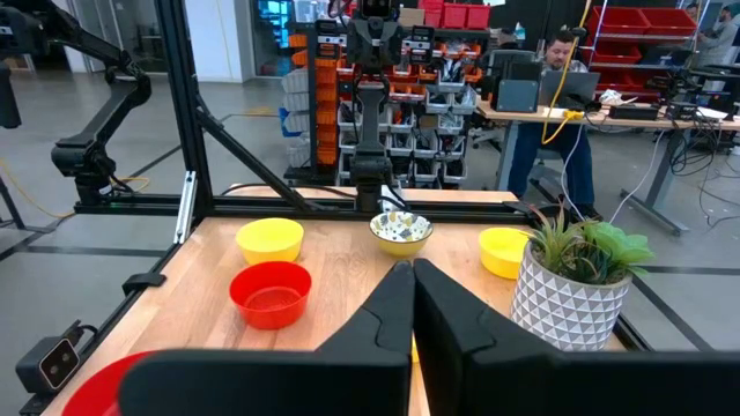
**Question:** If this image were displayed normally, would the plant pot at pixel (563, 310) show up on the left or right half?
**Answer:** right

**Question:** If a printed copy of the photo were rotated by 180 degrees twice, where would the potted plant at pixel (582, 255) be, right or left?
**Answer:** right

